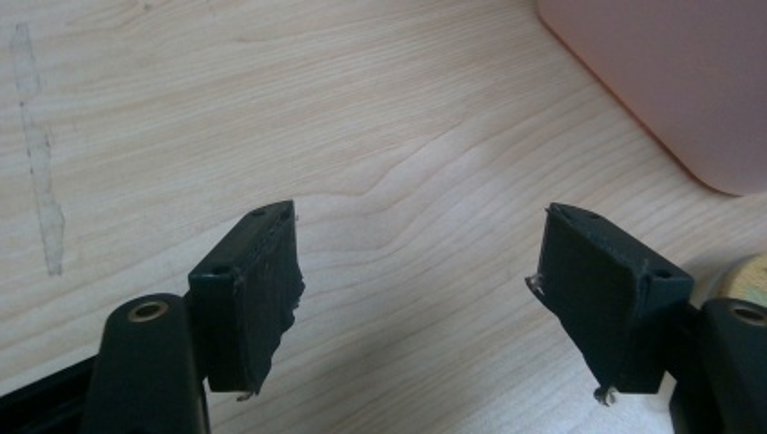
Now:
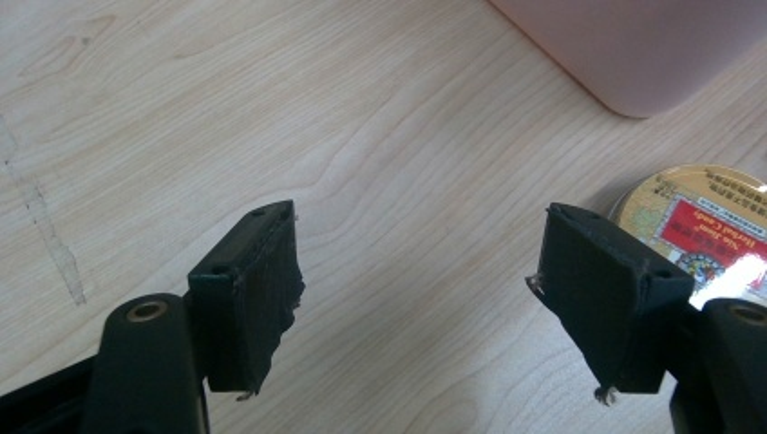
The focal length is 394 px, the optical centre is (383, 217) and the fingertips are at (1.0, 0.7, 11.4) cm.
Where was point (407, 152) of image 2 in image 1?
[473, 182]
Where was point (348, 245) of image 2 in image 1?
[391, 269]
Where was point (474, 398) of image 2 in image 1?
out of view
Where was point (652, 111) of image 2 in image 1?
[743, 190]
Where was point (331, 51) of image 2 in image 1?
[404, 66]
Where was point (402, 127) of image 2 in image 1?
[470, 155]
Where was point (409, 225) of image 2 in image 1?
[465, 260]
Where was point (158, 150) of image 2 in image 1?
[195, 125]
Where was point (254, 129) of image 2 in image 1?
[306, 124]
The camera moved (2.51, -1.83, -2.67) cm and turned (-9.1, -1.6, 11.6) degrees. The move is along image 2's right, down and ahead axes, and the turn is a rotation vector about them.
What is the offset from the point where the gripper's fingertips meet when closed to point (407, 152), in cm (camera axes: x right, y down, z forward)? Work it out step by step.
Same point in image 1: (473, 182)
Lens distortion: small
Corrected for the turn = (473, 182) rotated by (9.1, 1.6, -11.6) degrees = (472, 98)
Shift in x = 472 - 407 = 65 px
Pixels from centre = 472 - 383 = 89 px
Depth = (focal length * move right - pixels from centre * move ahead) / shift = (394 * 2.51 - 89 * (-2.67)) / 65 = (988.94 - (-237.63)) / 65 = 1226.57 / 65 = 18.9 cm
Right of the camera = (x - centre x) * depth / focal length = (407 - 383) * 18.9 / 394 = 1.2 cm
Down from the camera = (y - centre y) * depth / focal length = (152 - 217) * 18.9 / 394 = -3.1 cm
Offset = (right, down, depth) - fingertips = (1.2, -3.1, 18.9) - (1.0, 0.7, 11.4) = (0.2, -3.8, 7.5) cm
Between the fingers? no
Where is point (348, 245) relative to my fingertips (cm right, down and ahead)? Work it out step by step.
Same point in image 1: (391, 269)
Lens distortion: small
Corrected for the turn = (391, 269) rotated by (9.1, 1.6, -11.6) degrees = (406, 203)
Shift in x = 406 - 348 = 58 px
Pixels from centre = 406 - 383 = 23 px
Depth = (focal length * move right - pixels from centre * move ahead) / shift = (394 * 2.51 - 23 * (-2.67)) / 58 = (988.94 - (-61.41)) / 58 = 1050.35 / 58 = 18.1 cm
Right of the camera = (x - centre x) * depth / focal length = (348 - 383) * 18.1 / 394 = -1.6 cm
Down from the camera = (y - centre y) * depth / focal length = (245 - 217) * 18.1 / 394 = 1.3 cm
Offset = (right, down, depth) - fingertips = (-1.6, 1.3, 18.1) - (1.0, 0.7, 11.4) = (-2.6, 0.6, 6.7) cm
Between the fingers? no
